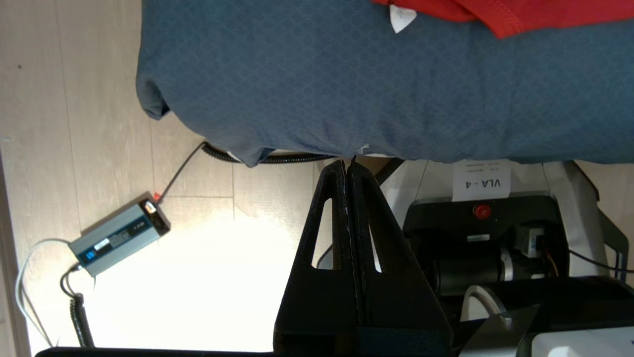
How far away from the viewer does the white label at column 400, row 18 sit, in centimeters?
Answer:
From the lens, the white label at column 400, row 18 is about 19.8 cm away.
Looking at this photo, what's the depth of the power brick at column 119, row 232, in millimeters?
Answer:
The depth of the power brick at column 119, row 232 is 830 mm.
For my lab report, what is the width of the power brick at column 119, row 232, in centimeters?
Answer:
Width-wise, the power brick at column 119, row 232 comes in at 12.3 cm.
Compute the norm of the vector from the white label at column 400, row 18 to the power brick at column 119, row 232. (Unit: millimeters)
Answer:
The Euclidean distance from the white label at column 400, row 18 to the power brick at column 119, row 232 measures 881 mm.
